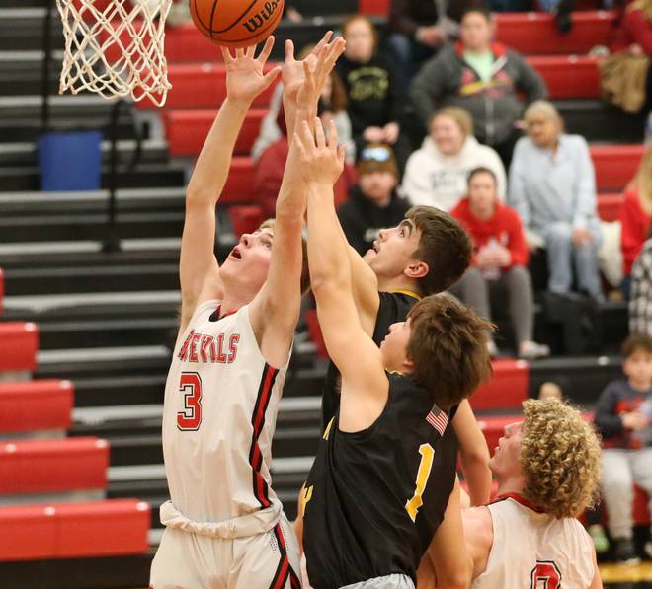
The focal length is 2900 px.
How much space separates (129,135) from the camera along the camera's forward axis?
60.0 ft

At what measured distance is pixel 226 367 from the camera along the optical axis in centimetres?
800

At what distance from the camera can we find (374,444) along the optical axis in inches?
285

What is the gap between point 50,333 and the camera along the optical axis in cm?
1619

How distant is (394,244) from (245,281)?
51 centimetres

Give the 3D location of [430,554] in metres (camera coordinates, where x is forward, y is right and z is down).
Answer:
(7.59, 0.27, 0.68)

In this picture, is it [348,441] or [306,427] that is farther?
[306,427]

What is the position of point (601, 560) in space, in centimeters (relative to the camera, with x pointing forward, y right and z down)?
(1504, 143, 138)

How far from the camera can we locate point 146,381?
623 inches

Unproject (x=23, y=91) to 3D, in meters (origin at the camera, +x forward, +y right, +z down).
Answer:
(18.41, -1.92, -1.29)

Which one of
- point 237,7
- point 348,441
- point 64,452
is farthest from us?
point 64,452

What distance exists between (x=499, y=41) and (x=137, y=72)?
34.7ft

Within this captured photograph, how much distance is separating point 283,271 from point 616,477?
7.23 metres

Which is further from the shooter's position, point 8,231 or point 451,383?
point 8,231

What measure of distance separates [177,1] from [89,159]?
1.56 metres

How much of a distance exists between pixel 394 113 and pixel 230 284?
9.78 m

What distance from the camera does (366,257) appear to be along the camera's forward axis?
8.79m

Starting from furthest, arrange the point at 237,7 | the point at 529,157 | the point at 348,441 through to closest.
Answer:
the point at 529,157 → the point at 237,7 → the point at 348,441

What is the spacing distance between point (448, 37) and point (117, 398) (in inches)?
170

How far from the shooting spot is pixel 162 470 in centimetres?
1523

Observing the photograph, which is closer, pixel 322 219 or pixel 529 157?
pixel 322 219

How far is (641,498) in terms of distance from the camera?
49.5ft

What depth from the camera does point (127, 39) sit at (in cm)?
1836
